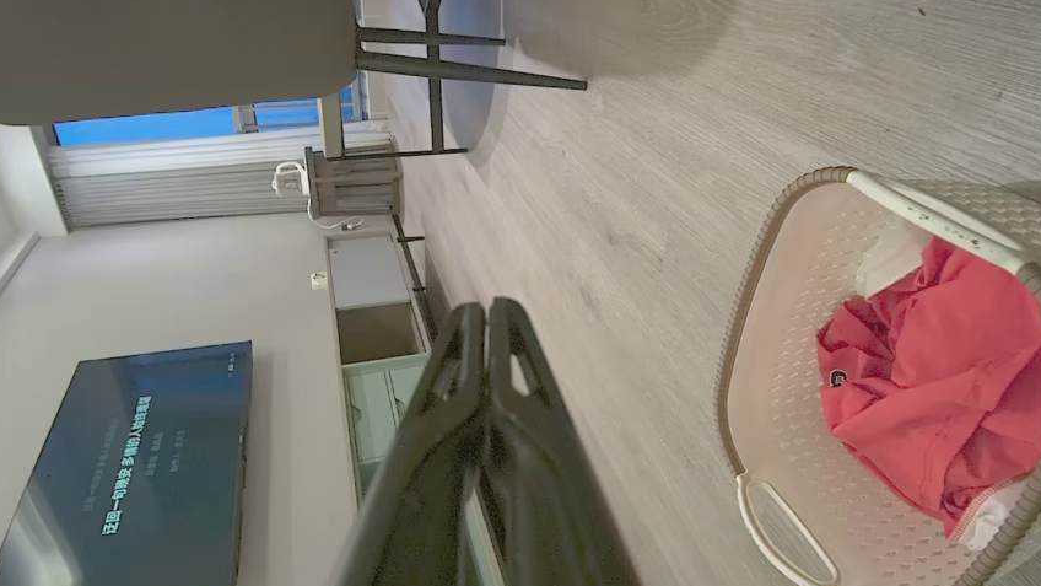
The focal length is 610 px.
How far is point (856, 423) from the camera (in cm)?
46.5
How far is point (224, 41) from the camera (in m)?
0.880
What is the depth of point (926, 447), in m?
0.419
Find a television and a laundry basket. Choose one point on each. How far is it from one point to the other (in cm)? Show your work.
Television: pixel (120, 542), depth ≈ 181.9 cm
Laundry basket: pixel (841, 532), depth ≈ 46.7 cm
Gap in the image plane ≈ 157.6 cm
Depth gap = 181.9 − 46.7 = 135.2 cm
Total distance = √(gap in the image plane² + depth gap²) = √(157.6² + 135.2²) = 207.6 cm
